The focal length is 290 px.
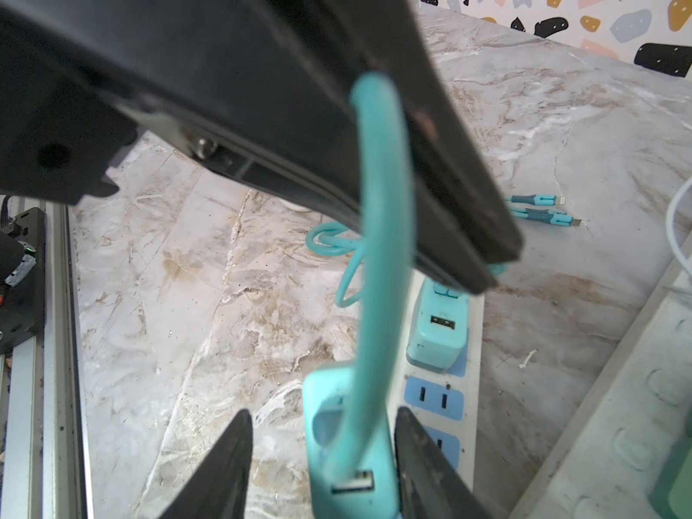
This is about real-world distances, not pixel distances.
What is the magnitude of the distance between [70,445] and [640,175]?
546 mm

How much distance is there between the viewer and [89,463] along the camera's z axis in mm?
202

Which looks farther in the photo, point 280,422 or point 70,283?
point 70,283

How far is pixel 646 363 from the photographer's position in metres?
0.19

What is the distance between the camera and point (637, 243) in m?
0.26

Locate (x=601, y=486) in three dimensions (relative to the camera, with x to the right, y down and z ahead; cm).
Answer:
(12.7, 10.5, 15.6)

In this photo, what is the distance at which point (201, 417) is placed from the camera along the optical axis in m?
0.21

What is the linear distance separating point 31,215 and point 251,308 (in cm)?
34.8

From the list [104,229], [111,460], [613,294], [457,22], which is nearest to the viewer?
[111,460]

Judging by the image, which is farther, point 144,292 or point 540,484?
point 144,292

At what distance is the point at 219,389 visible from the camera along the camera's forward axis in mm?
223

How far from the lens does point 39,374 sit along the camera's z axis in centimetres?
24.4

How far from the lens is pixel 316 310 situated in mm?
253

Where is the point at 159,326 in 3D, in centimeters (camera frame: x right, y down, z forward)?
(-17.4, 5.8, 25.8)

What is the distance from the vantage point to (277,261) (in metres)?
0.28

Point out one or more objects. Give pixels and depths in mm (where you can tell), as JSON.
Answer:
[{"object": "teal plug", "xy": [318, 476]}, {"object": "small white power strip", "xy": [436, 401], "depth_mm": 184}, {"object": "marble tabletop", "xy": [183, 314], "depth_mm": 262}, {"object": "teal cable", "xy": [382, 225]}]

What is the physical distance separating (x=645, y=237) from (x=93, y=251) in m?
0.55

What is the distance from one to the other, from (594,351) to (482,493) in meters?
0.12
